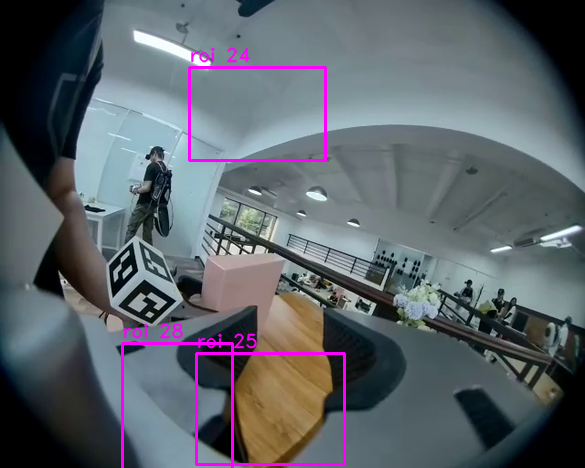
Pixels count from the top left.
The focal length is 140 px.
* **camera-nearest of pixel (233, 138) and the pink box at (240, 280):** pink box at (240, 280)
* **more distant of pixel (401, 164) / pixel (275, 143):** pixel (401, 164)
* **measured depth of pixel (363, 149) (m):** 2.74
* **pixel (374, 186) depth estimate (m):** 4.15
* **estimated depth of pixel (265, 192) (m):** 5.26
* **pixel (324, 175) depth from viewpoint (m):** 4.63
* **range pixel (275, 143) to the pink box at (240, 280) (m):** 1.83
